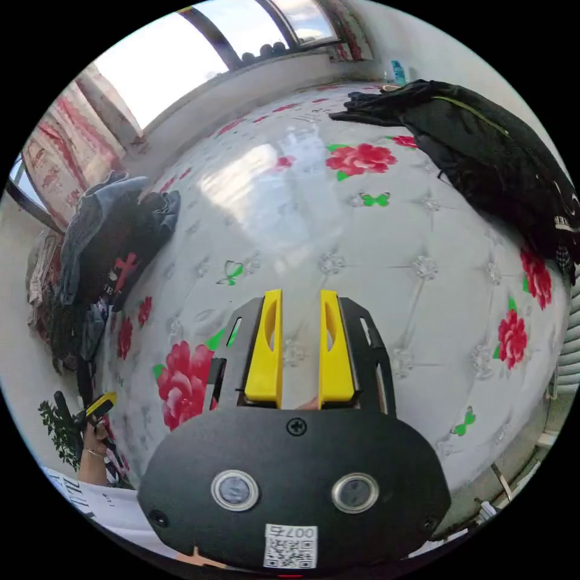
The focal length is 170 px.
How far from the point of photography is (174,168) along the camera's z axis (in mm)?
888

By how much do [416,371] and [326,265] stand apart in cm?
18.8

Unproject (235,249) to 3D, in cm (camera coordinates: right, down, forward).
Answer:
(-10.5, -8.9, 32.0)

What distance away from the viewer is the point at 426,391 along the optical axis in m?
0.145

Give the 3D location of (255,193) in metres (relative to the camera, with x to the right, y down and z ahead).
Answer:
(-0.081, -0.245, 0.365)

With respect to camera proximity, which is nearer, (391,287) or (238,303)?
(391,287)

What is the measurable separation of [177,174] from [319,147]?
920 millimetres

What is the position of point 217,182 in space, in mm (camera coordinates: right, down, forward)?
(-238, -377, 470)

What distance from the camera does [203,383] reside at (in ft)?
0.812

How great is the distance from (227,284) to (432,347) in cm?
33.2

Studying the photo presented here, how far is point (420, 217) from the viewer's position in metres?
0.213

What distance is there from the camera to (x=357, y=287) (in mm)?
217

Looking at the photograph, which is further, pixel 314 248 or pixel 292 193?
pixel 292 193

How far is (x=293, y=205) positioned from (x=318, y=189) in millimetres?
62

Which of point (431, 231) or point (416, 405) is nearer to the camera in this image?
point (416, 405)

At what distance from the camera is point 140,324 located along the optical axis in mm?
384

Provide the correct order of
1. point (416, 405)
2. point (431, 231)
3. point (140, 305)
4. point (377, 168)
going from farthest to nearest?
point (140, 305) → point (377, 168) → point (431, 231) → point (416, 405)

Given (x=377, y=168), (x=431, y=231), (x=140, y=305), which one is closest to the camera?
(x=431, y=231)

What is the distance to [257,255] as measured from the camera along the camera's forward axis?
29.4cm

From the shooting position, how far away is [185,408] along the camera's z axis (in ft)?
0.809

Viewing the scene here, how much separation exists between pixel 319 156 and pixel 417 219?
29.2 cm

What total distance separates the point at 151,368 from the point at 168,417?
13.0cm

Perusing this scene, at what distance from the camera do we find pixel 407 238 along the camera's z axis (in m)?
0.211
